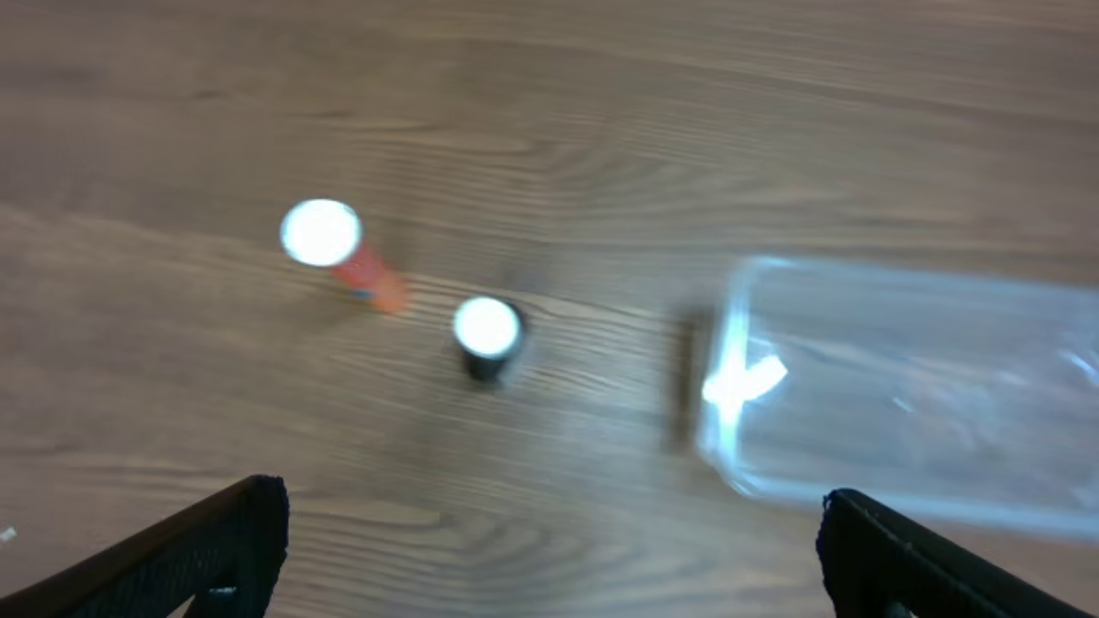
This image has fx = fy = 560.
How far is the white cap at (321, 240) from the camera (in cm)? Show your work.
Physical span: about 3.4 cm
Edge pixels: (321, 199), (321, 265)
Span in pixels = 265 - 199 = 66 px
Depth = focal length * physical span / span in pixels = 560 * 3.4 / 66 = 28.8 cm
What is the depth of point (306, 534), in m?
0.372
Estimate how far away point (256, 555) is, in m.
0.086
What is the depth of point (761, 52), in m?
0.454
